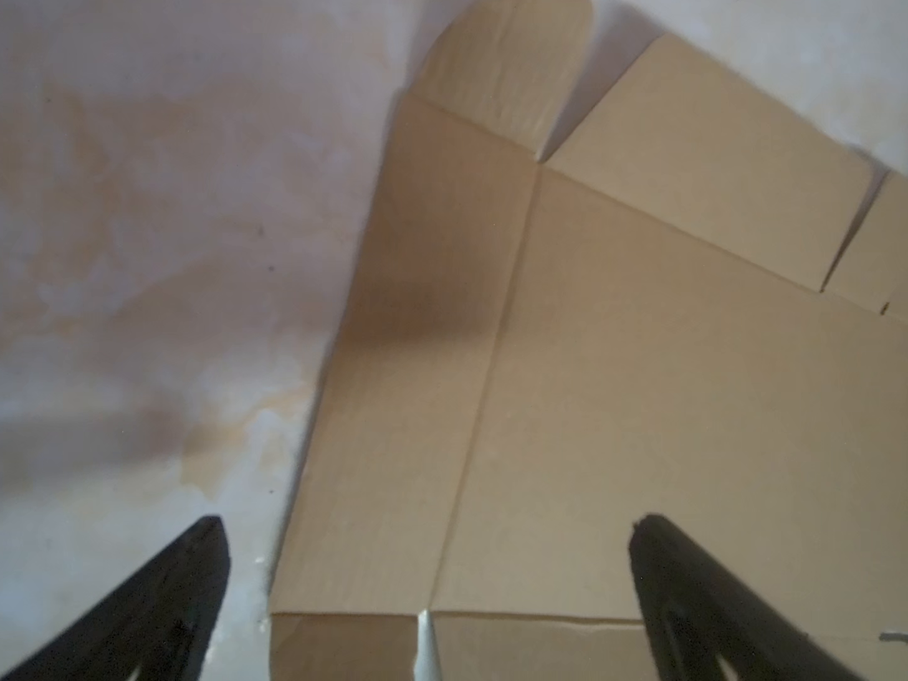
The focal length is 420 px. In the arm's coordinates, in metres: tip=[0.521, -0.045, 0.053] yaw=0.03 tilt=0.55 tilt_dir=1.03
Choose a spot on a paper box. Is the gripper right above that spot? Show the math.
Paper box: pixel (665, 387)
Going straight down, the gripper lands at: (386, 474)
Error right in the image: about 0.111 m
Error up in the image: about 0.019 m
Image right, in the arm's axes = (cos(yaw), sin(yaw)) = (cos(0.03), sin(0.03)) = (1.000, 0.030)
Image up, in the arm's axes = (-sin(yaw), cos(yaw)) = (-0.030, 1.000)
Move = error right * image right + error up * image up = 0.111 * (1.000, 0.030) + 0.019 * (-0.030, 1.000) = (0.110, 0.022) m
Goal = tip + move = (0.521, -0.045) + (0.110, 0.022) = (0.631, -0.023) m
Distance to move = sqrt(0.110^2 + 0.022^2) = 0.112 m
Lined up (within 0.02 m)? 0.112 >= 0.02, so no
